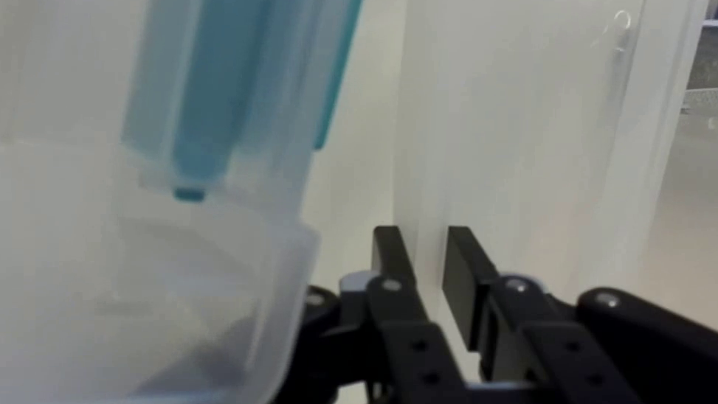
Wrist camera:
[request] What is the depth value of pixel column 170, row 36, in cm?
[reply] 8.2 centimeters
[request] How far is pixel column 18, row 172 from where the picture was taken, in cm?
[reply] 16.6 centimeters
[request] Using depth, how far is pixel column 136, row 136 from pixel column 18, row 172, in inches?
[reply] 4.1 inches
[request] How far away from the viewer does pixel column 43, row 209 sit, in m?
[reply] 0.173 meters
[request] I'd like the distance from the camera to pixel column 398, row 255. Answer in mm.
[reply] 147 millimeters
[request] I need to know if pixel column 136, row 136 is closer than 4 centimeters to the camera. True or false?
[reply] false
